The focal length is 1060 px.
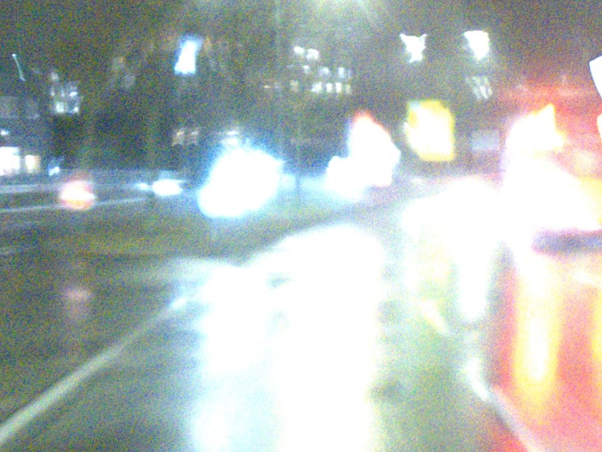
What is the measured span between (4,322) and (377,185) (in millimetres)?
66014

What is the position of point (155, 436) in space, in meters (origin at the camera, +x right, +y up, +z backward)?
(-0.89, -1.23, -6.62)

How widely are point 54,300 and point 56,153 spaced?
10.7 ft

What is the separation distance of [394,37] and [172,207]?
53024mm

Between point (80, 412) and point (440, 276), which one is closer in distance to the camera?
point (80, 412)

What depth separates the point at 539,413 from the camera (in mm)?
7238

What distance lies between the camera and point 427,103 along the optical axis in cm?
7626

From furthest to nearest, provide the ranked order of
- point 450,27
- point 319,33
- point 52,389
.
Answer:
point 450,27, point 319,33, point 52,389

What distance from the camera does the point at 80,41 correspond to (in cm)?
2524

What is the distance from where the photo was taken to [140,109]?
25.2 meters

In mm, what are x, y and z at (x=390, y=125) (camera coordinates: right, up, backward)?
(6475, 6929, -76653)

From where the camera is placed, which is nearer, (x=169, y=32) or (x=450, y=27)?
(x=169, y=32)

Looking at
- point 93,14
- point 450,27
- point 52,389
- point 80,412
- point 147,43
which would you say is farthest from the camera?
point 450,27

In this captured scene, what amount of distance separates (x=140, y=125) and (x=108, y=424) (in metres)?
19.0

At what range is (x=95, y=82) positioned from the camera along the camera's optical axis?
24.7m

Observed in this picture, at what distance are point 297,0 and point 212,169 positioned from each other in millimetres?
12845

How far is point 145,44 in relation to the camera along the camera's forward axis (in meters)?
25.5

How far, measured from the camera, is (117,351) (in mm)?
9648

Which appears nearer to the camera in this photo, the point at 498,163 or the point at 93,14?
the point at 93,14

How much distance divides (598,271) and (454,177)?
4870 centimetres

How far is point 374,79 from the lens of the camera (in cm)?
7632

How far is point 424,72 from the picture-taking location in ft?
249

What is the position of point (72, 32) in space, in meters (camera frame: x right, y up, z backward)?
(-5.36, 4.33, -25.17)
